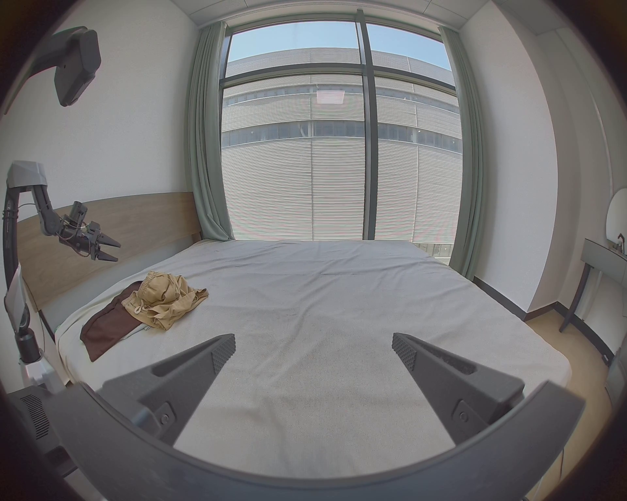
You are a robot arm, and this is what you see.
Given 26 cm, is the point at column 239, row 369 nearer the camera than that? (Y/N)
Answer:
N
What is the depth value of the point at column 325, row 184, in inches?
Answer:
Approximately 57.6 in
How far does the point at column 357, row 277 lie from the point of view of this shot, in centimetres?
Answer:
Approximately 77.6 cm
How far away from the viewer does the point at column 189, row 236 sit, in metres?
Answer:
Approximately 1.331 m
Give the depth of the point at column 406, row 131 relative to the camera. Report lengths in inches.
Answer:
Approximately 47.2 in
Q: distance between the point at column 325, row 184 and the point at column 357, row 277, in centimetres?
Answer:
Approximately 99.7 cm
